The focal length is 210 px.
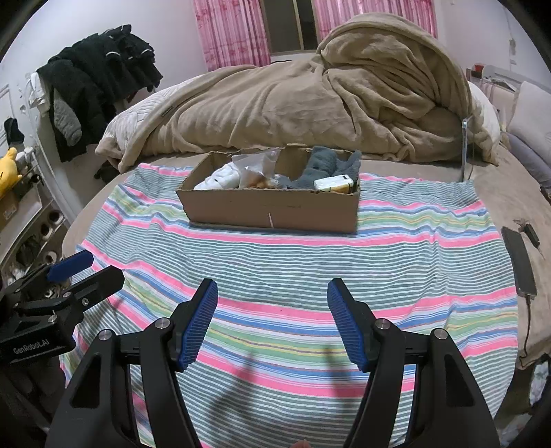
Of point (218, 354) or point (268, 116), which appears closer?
point (218, 354)

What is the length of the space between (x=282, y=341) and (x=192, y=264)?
150 millimetres

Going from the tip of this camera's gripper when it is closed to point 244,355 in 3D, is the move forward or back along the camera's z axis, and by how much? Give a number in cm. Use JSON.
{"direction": "forward", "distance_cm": 4.7}

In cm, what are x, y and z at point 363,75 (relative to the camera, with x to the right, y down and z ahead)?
(22.5, -36.9, 38.8)

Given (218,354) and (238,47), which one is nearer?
(218,354)

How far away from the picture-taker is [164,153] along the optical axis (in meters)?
0.652

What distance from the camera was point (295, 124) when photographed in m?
0.475

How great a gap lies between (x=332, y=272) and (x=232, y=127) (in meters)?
0.468

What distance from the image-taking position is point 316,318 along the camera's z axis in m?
0.200

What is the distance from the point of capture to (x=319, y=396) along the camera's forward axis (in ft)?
0.429

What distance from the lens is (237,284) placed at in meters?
0.236

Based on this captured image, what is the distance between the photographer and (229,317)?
0.712 ft

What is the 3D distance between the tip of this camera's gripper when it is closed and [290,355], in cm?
9.8

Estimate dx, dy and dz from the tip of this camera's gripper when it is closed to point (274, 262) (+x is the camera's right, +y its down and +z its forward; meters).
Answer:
(0.002, 0.006, 0.122)

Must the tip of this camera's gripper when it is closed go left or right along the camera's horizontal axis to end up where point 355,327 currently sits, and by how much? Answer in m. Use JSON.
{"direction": "right", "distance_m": 0.033}

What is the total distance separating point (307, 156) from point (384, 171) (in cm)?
21.7

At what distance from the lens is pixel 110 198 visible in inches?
15.14

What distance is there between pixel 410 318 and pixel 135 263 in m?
0.357

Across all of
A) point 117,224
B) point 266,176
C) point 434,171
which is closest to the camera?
point 266,176

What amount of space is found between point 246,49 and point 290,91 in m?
2.547

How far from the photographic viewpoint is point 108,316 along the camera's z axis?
6.97 inches

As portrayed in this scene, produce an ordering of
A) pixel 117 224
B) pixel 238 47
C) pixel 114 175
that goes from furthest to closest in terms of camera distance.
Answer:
pixel 238 47
pixel 114 175
pixel 117 224

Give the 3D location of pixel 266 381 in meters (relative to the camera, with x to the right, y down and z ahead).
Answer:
(-0.005, 0.138, 0.151)

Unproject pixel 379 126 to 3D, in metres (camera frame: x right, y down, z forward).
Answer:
(0.255, -0.236, 0.416)

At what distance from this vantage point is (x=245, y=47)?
202.4cm

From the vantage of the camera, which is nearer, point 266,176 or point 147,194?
point 266,176

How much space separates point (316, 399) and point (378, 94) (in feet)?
1.864
